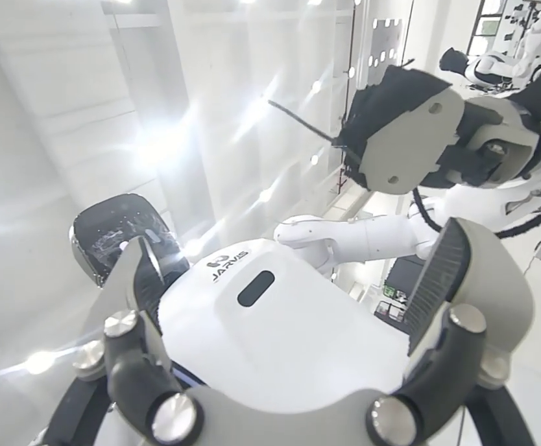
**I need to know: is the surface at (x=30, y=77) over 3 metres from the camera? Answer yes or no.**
Yes.

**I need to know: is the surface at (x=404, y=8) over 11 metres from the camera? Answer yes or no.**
No.

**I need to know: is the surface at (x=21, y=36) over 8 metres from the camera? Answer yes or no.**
No.

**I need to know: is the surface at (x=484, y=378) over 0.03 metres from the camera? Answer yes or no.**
Yes.

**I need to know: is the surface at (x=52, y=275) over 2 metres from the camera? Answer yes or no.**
Yes.

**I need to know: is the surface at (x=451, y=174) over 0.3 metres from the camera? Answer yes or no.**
No.

